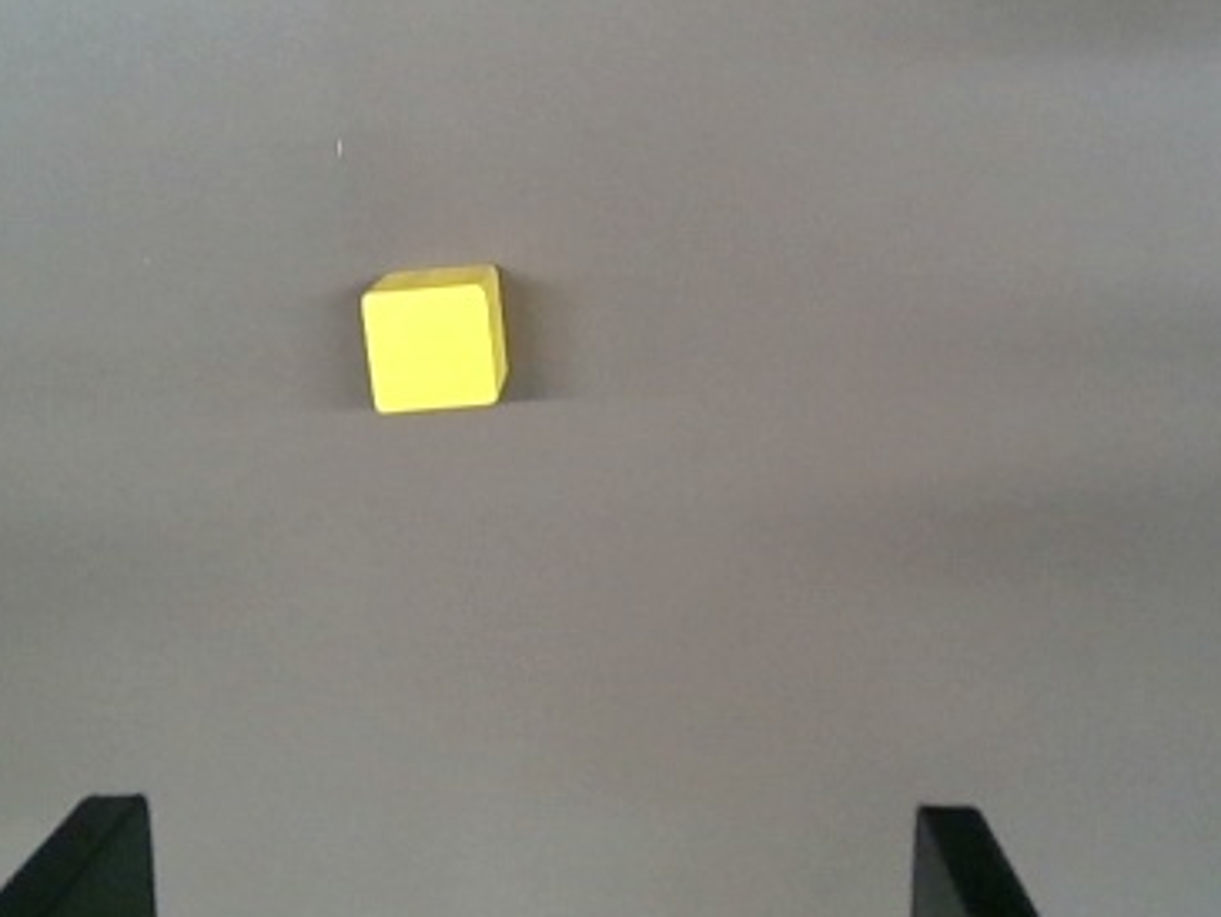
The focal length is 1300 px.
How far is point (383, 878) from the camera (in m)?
0.629
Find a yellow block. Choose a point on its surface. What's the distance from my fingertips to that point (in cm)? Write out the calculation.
Where the fingertips would meet: at (545, 838), depth ≈ 16.4 cm
Yellow block: at (433, 326), depth ≈ 50.8 cm
Forward = object depth - fingertip depth = 50.8 - 16.4 = 34.4 cm
Right of the fingertips ≈ -6.6 cm
Down from the fingertips ≈ -7.6 cm
Distance = √(forward² + right² + down²) = √(34.4² + (-6.6)² + (-7.6)²) = 35.8 cm
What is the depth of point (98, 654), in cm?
59.9
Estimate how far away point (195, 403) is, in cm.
56.9
